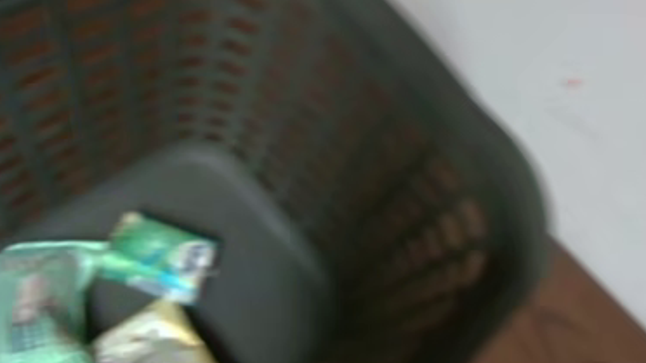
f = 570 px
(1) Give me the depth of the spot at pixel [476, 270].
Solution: The spot at pixel [476, 270] sits about 32.3 cm away.
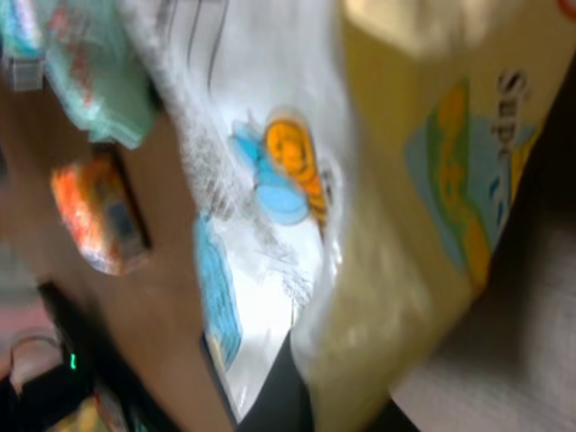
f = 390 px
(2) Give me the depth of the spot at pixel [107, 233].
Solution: The spot at pixel [107, 233] sits about 25.5 cm away.
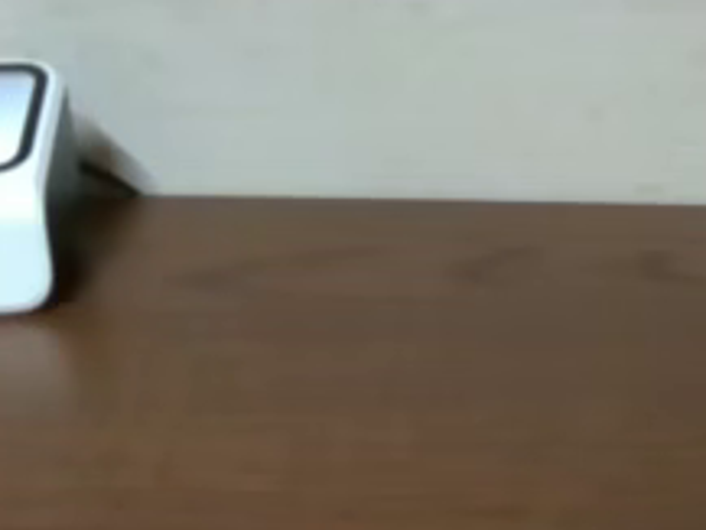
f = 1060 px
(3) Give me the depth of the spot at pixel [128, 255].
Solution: The spot at pixel [128, 255] sits about 55.4 cm away.
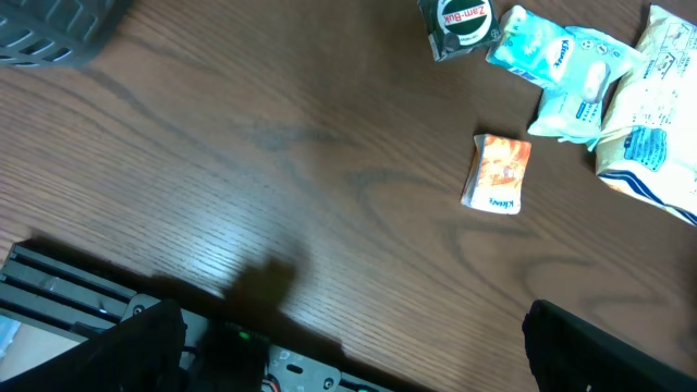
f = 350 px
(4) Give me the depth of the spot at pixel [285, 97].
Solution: The spot at pixel [285, 97] sits about 33.5 cm away.
